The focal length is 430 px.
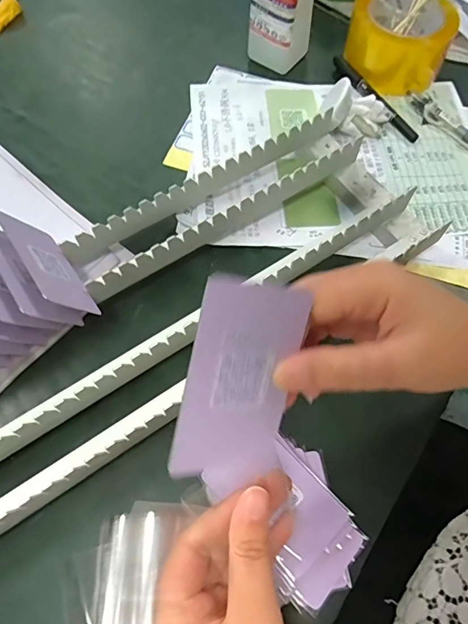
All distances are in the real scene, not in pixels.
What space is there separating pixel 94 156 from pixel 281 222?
196 mm

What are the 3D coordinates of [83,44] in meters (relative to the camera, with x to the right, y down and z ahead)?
(-0.167, -0.301, 0.509)

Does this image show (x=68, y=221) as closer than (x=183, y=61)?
Yes

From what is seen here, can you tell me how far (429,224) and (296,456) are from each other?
0.255 metres

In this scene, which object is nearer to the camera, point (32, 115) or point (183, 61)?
point (32, 115)

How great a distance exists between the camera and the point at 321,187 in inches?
16.46

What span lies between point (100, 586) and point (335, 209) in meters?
0.355

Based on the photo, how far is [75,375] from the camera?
1.102 feet

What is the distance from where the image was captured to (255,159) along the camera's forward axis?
15.26 inches

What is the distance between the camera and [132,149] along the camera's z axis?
17.50 inches

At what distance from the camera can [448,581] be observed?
1.110ft

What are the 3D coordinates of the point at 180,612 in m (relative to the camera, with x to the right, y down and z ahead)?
(-0.024, 0.137, 0.194)

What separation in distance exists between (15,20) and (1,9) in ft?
0.052

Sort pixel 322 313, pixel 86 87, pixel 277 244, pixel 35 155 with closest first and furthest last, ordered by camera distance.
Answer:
pixel 322 313, pixel 277 244, pixel 35 155, pixel 86 87

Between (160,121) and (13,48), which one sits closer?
(160,121)

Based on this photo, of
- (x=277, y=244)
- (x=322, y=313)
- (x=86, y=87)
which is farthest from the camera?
(x=86, y=87)

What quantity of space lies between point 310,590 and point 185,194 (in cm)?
30.7

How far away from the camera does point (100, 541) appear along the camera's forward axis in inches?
11.32

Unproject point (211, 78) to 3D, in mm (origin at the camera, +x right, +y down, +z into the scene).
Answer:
(-23, -253, 480)

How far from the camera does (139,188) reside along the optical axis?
423 millimetres

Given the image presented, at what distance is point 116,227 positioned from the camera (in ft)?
1.166

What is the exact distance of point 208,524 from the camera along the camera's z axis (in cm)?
21.0

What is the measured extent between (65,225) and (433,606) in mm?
446
